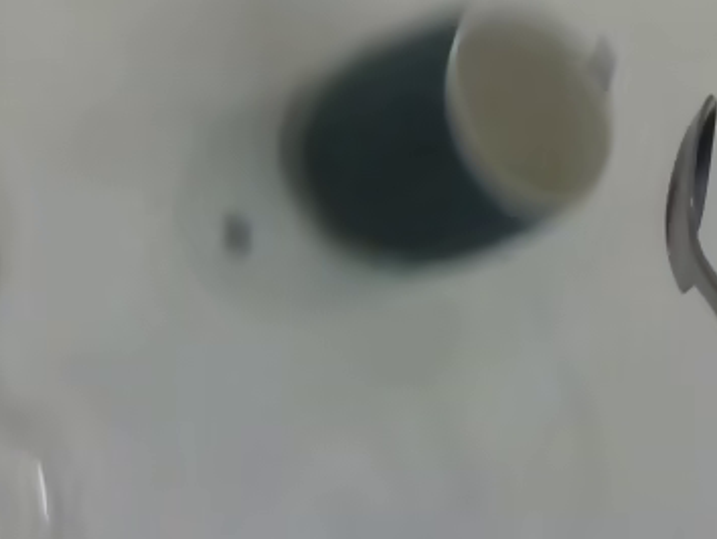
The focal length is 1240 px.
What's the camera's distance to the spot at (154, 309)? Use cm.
Estimated at 42.8 centimetres.
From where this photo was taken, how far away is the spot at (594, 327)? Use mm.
Close to 561 millimetres.
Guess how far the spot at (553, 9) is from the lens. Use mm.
Somewhere near 592 millimetres.
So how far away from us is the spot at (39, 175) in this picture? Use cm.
The depth is 41.6 centimetres.
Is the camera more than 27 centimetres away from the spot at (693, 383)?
Yes
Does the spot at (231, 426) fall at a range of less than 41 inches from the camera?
Yes
